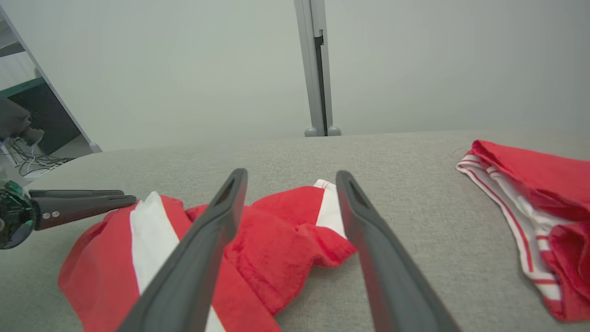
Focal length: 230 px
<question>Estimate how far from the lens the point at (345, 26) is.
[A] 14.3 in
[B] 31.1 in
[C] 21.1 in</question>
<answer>[C]</answer>
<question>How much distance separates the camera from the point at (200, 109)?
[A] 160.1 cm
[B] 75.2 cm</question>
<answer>[B]</answer>
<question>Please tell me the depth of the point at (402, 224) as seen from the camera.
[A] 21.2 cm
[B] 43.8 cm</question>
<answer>[A]</answer>
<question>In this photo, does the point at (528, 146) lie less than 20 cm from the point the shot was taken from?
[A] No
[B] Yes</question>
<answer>[A]</answer>
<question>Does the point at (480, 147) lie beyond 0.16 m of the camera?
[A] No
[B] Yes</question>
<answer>[B]</answer>
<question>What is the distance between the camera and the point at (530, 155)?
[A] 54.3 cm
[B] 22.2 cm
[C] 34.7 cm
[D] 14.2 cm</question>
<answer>[B]</answer>
